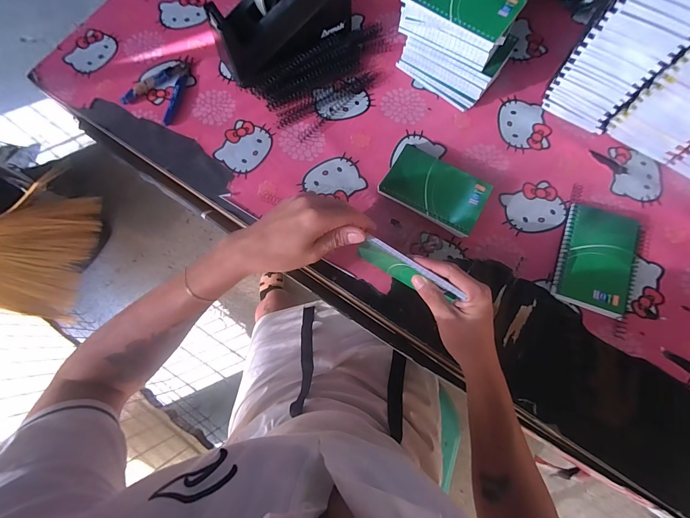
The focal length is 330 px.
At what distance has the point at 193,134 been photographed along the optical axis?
0.487 meters

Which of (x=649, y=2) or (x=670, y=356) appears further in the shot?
(x=670, y=356)

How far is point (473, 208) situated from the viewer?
42.8cm

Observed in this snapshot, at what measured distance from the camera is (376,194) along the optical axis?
459 millimetres

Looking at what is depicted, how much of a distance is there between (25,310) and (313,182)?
1.190 m

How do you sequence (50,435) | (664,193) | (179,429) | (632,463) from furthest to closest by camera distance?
(179,429) > (664,193) > (632,463) > (50,435)

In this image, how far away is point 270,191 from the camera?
465mm

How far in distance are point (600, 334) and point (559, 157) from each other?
0.246 meters

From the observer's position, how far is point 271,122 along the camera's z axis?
1.621ft

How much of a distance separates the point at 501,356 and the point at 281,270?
0.288m

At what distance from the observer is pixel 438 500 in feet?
0.824

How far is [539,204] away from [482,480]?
1.154 ft

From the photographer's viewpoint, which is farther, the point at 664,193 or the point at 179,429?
the point at 179,429

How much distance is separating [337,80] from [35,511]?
55.7 centimetres

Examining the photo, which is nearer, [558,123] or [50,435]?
[50,435]

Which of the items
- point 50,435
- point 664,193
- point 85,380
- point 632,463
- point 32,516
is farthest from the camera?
point 664,193

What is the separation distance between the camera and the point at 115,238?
55.03 inches

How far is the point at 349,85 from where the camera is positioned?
1.663 feet

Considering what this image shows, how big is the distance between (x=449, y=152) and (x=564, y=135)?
0.555 feet

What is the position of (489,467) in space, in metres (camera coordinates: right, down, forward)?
(0.156, 0.224, 0.356)

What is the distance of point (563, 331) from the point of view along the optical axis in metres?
0.411

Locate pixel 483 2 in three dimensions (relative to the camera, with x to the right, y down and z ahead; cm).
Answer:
(16.9, -31.2, 40.2)

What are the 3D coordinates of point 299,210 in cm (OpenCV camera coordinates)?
(-4.6, -4.9, 33.2)
